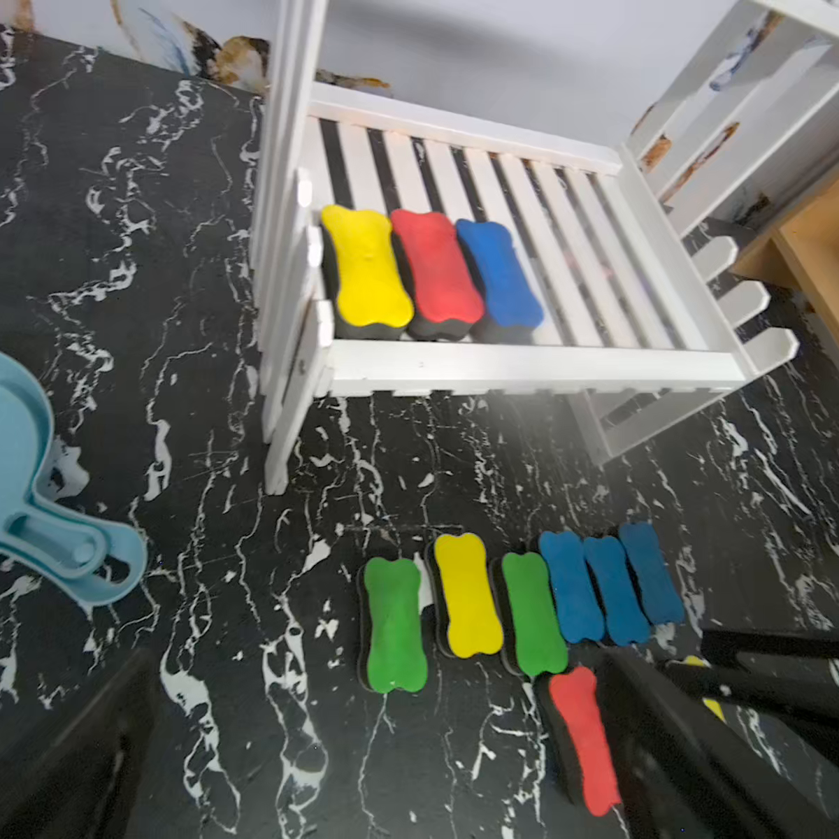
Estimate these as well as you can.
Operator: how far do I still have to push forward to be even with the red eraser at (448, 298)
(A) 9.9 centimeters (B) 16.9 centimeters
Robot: B
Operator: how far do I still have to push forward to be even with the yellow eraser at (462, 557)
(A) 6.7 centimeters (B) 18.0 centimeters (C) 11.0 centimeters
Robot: B
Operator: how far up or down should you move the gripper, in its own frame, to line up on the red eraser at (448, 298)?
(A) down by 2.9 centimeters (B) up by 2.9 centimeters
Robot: B
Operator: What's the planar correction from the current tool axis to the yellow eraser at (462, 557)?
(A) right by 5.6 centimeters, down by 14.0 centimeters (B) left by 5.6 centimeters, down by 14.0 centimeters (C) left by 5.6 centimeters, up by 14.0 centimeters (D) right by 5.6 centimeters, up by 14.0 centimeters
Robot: A
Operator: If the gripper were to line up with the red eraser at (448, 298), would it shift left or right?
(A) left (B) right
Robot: B
